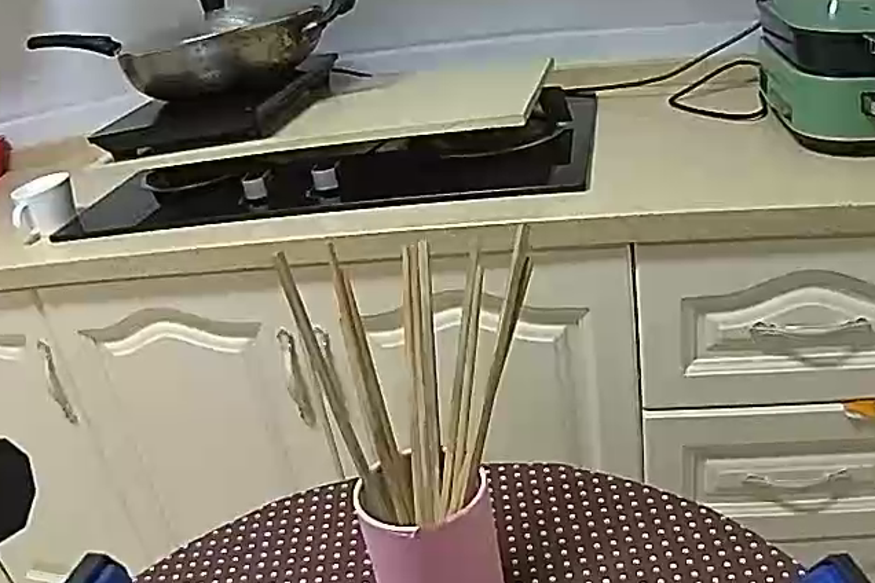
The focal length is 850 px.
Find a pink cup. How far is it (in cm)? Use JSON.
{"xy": [439, 578], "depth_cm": 46.7}
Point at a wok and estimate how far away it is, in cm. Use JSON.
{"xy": [241, 57], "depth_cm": 106.5}
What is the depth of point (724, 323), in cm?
90.1
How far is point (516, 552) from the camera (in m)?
0.57
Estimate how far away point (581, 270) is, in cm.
90.3
